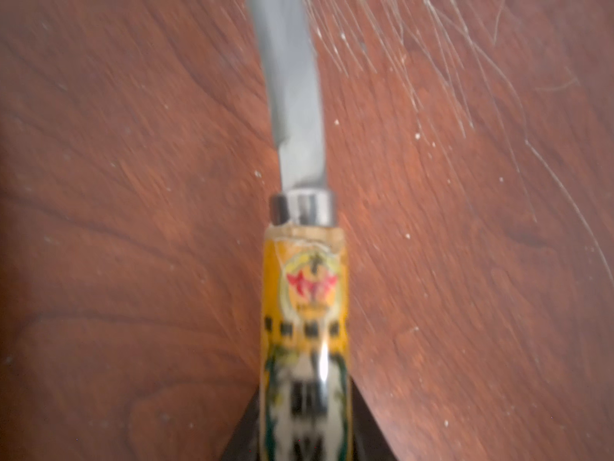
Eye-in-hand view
Input: From the camera, how far is point 458,120 (m)?
Output: 0.138 m
Input: From the camera, how far is point 350,93 (m)?
Output: 0.123 m
Input: From the camera, how far is point 342,125 (m)?
Output: 0.120 m
Input: From the camera, how far is point 78,97 (m)?
Output: 0.093 m
Input: From the camera, how far is point 593,265 (m)?
Output: 0.153 m
Input: From the camera, how far is point 518,19 (m)?
Output: 0.160 m
Input: What is the depth value of point 363,362 (m)?
Output: 0.109 m
Input: Report the point-to-point distance between point 363,362 and point 458,120. I need it in m.
Output: 0.125 m
